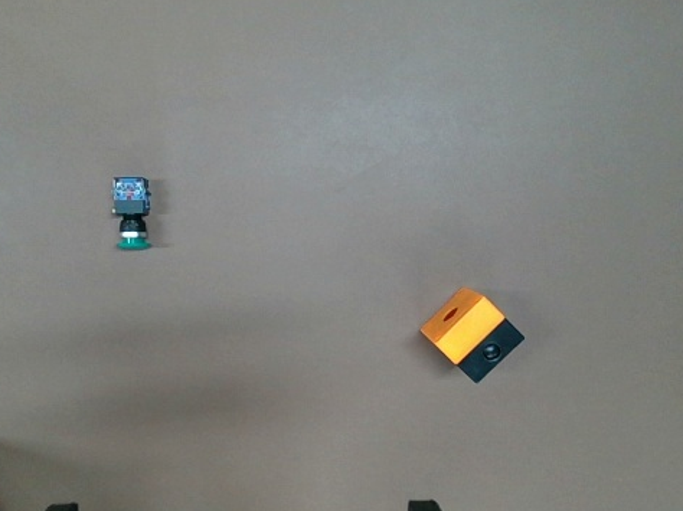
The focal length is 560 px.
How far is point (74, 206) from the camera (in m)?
0.640
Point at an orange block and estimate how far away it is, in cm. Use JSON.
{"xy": [461, 324], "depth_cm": 58.3}
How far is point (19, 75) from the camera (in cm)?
61.5
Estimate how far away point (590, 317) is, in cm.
65.4
